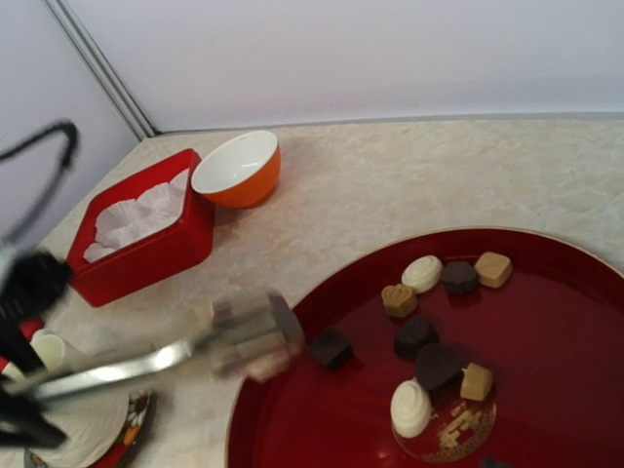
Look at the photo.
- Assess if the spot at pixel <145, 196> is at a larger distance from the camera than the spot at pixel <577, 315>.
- Yes.
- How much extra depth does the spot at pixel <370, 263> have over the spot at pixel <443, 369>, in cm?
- 10.3 cm.
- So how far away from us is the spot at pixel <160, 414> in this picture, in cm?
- 41.7 cm.
